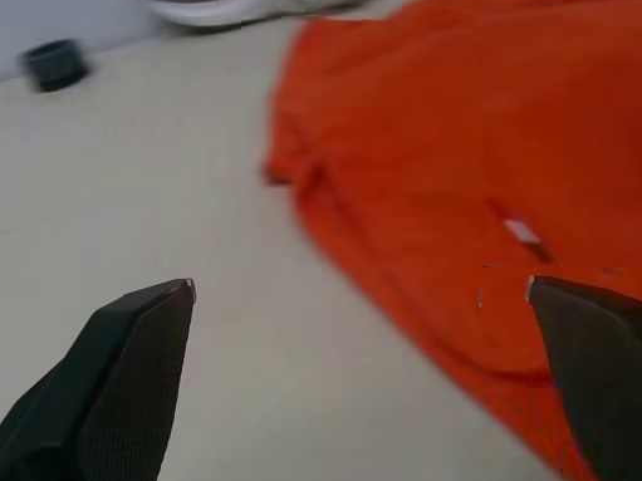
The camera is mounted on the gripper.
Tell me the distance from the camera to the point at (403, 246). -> Roughly 197 millimetres.
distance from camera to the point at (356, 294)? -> That's 195 millimetres.
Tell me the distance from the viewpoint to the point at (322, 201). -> Approximately 235 millimetres.
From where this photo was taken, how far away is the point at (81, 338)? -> Roughly 72 millimetres.
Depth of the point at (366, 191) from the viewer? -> I'd say 221 millimetres.
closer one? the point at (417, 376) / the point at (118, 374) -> Closer: the point at (118, 374)
